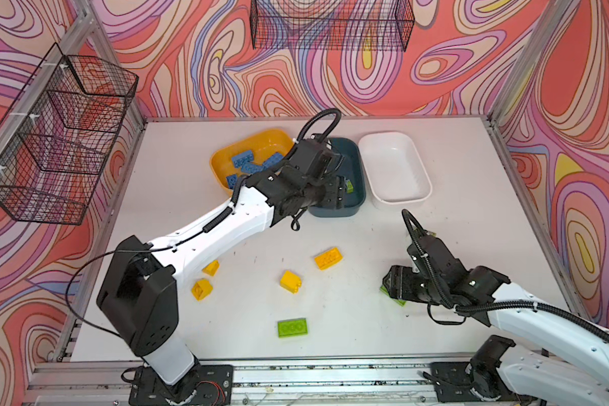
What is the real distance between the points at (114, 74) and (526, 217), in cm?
112.1
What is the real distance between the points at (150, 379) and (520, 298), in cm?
69.8
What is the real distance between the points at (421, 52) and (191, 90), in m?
0.73
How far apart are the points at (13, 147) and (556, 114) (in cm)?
124.5
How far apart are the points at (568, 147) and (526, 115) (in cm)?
21.2
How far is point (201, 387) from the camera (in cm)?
73.4
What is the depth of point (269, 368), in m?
0.78
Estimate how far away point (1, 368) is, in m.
0.68
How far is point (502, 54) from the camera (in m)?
1.11
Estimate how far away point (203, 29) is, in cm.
104.7
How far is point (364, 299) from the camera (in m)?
0.86
